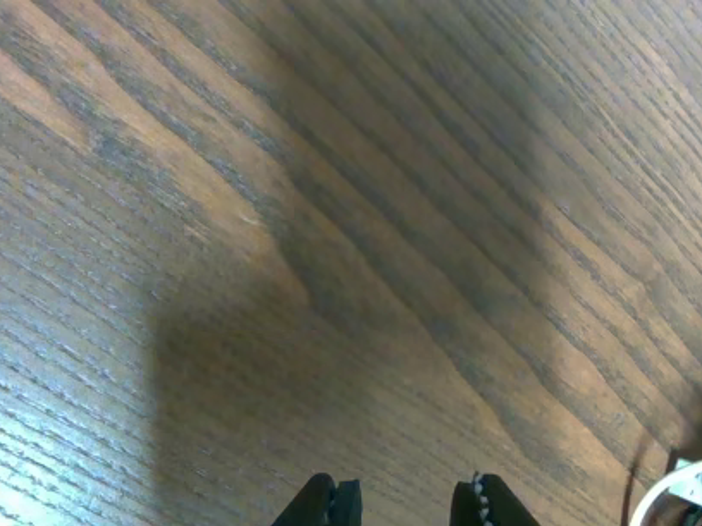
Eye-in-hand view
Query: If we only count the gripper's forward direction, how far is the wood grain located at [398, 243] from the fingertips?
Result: About 3.0 inches.
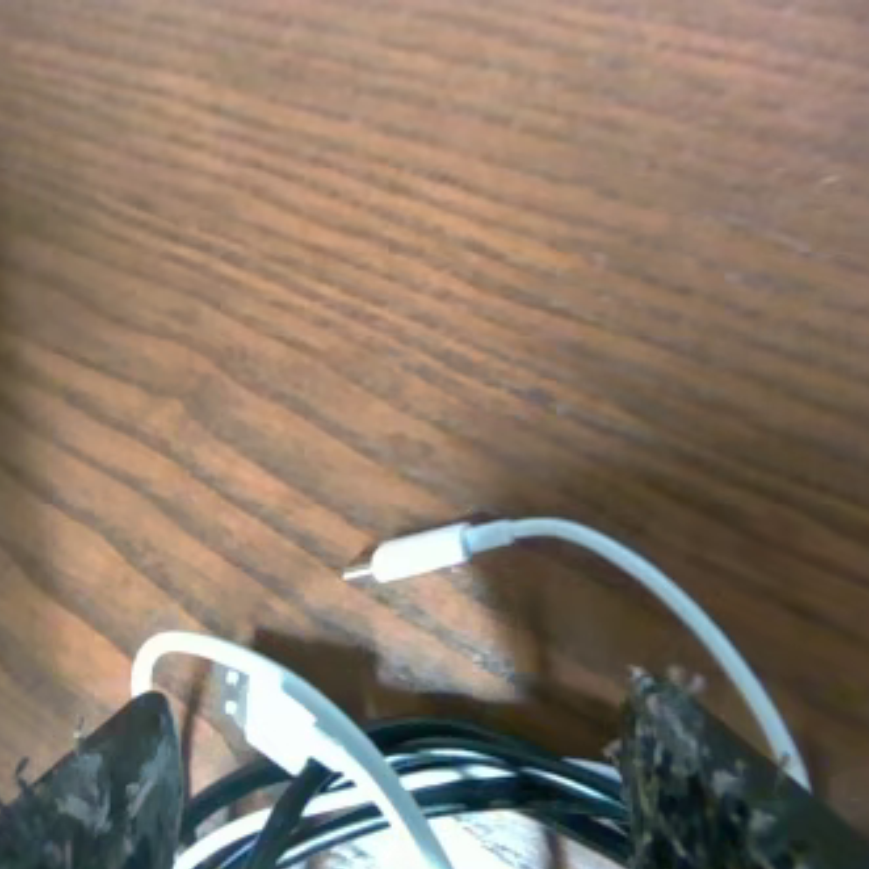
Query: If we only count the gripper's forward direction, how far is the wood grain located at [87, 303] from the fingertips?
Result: About 4.8 inches.
